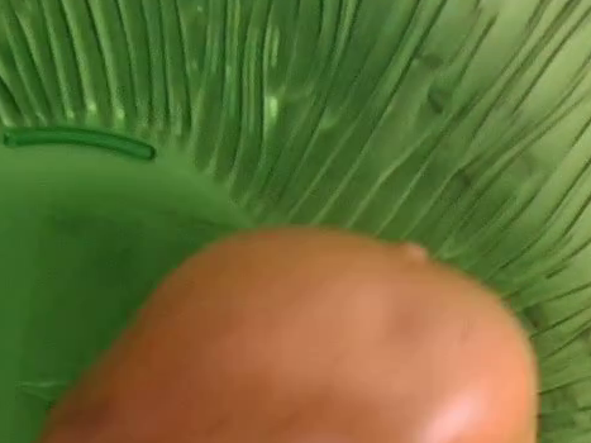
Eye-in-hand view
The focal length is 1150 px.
Input: The surface at 138,390 or the surface at 477,148: which one is nearer the camera? Return JSON.
Output: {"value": "surface at 138,390"}
Input: What depth would a depth sensor at the camera report for the surface at 541,395? I need it in inches. Return JSON.
Output: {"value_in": 7.6}
Input: quick q: the surface at 142,33 under 3.2 inches from the cam? Return JSON.
Output: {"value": false}
Input: Tell me the distance between the surface at 415,94 and the surface at 142,33. I need it in inches. Return JSON.
Output: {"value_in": 1.7}
Input: Along the viewing direction, how far away is the surface at 415,94? I need it in inches. Return JSON.
Output: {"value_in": 7.1}
Input: What's the camera depth reading for the surface at 296,76? I need it in inches. Return JSON.
Output: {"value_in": 7.2}
Input: Where along the depth axis is the surface at 95,344, counting from the camera? I need it in inches. Return JSON.
Output: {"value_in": 7.9}
